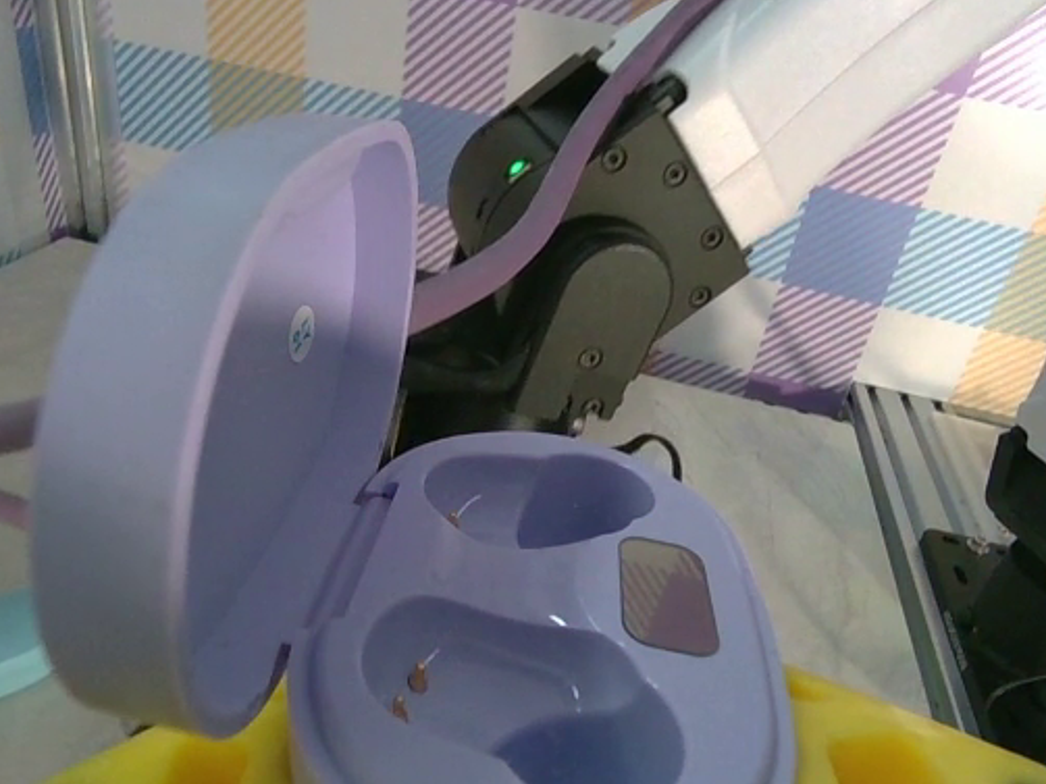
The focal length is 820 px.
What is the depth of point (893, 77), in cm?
21.3
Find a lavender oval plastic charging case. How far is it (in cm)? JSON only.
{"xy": [514, 626], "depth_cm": 7.0}
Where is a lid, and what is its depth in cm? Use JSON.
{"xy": [167, 373], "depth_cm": 4.9}
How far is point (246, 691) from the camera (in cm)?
6.5
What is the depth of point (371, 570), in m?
0.074
